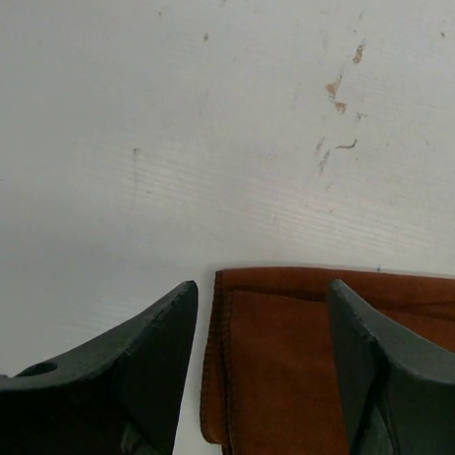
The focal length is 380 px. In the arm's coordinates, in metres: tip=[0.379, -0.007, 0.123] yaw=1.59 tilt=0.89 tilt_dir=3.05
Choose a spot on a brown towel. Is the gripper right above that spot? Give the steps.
Brown towel: pixel (270, 396)
Going straight down, the gripper lands at: (247, 264)
Error right in the image: about 0.016 m
Error up in the image: about -0.088 m
Image right, in the arm's axes = (cos(yaw), sin(yaw)) = (cos(1.59), sin(1.59)) = (-0.019, 1.000)
Image up, in the arm's axes = (-sin(yaw), cos(yaw)) = (-1.000, -0.019)
Move = error right * image right + error up * image up = 0.016 * (-0.019, 1.000) + (-0.088) * (-1.000, -0.019) = (0.088, 0.018) m
Target = tip + move = (0.379, -0.007) + (0.088, 0.018) = (0.467, 0.011) m
Length of the move = sqrt(0.088^2 + 0.018^2) = 0.090 m
Lined up (within 0.02 m)? 0.090 >= 0.02, so no
